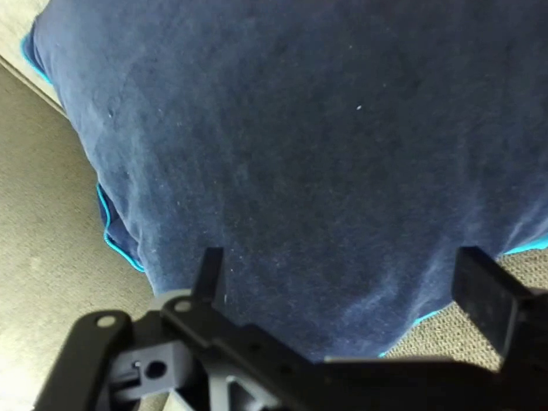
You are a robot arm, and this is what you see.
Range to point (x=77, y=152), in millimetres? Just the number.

550

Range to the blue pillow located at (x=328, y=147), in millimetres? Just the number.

189

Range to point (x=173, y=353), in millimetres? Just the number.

111

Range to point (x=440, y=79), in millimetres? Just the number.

174

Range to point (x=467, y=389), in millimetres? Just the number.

88

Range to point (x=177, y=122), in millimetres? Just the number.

244

